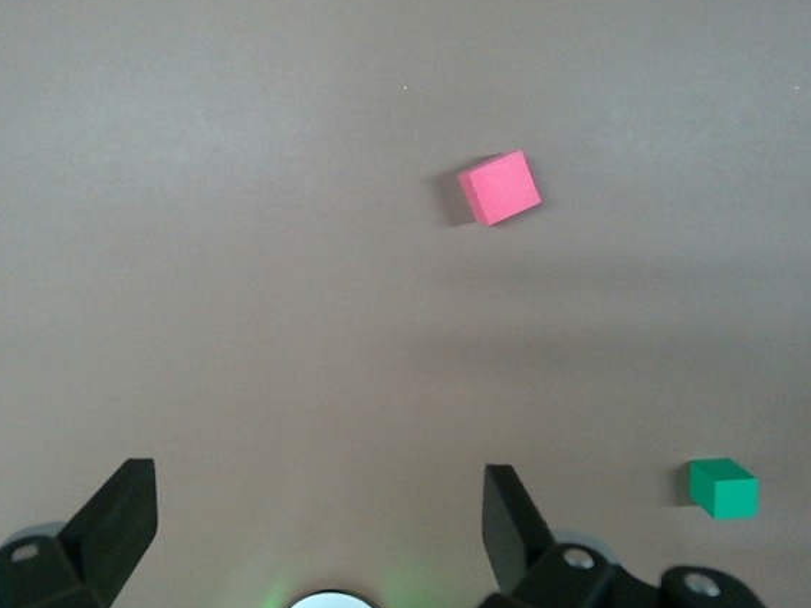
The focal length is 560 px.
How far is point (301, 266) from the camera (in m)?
0.649
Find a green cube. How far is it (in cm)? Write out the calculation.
Location: (722, 487)
Opposite edges: (724, 459), (724, 518)
Size in the image = 518 - 459 = 59 px
True size ≈ 6.9 cm
Depth = focal length · true size / size in the image = 560 · 6.9 / 59 = 65.5 cm
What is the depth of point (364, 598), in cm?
72.4
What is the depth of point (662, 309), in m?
0.656
